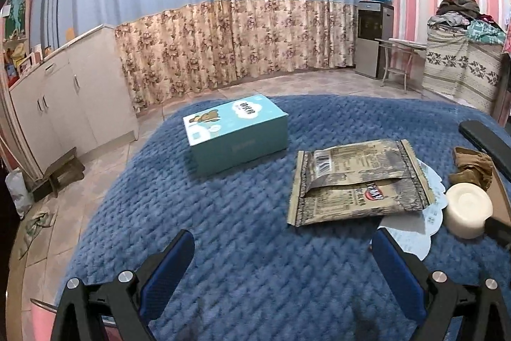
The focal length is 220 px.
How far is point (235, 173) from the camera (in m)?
0.227
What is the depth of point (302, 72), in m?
2.490
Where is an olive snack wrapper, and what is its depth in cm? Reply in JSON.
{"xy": [355, 182], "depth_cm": 18.0}
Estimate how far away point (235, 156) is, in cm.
22.8
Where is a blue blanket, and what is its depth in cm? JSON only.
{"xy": [246, 228], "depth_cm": 17.4}
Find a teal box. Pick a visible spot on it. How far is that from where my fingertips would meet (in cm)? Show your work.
Where the fingertips would meet: at (281, 227), depth ≈ 13.1 cm
Teal box: at (236, 133), depth ≈ 21.3 cm
Forward = object depth - fingertip depth = 21.3 - 13.1 = 8.2 cm
Right of the fingertips ≈ -4.5 cm
Down from the fingertips ≈ -7.2 cm
Straight-line distance = √(forward² + right² + down²) = √(8.2² + (-4.5)² + (-7.2)²) = 11.8 cm
